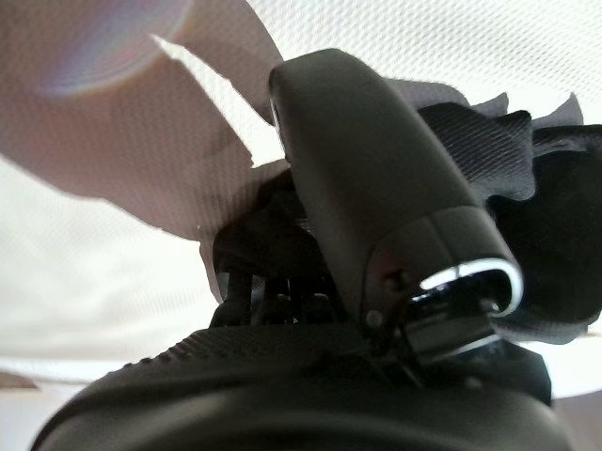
How far away does point 481,160 sit from the point where this was shot (metres)? Roughly is fine. Leave out the unit.
0.13

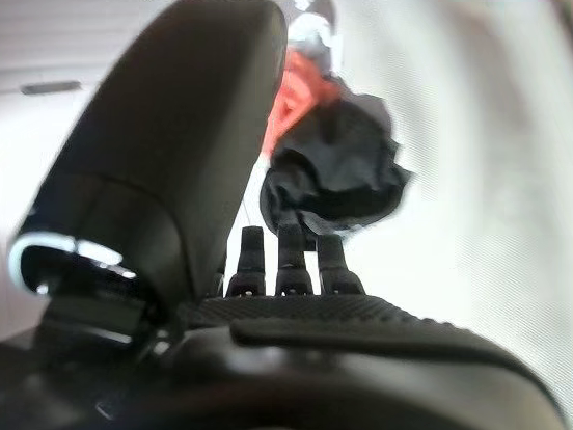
How far away does point 306,72 sit from the point where this was shot (metres)? Roughly is fine. Leave out the unit.
0.48

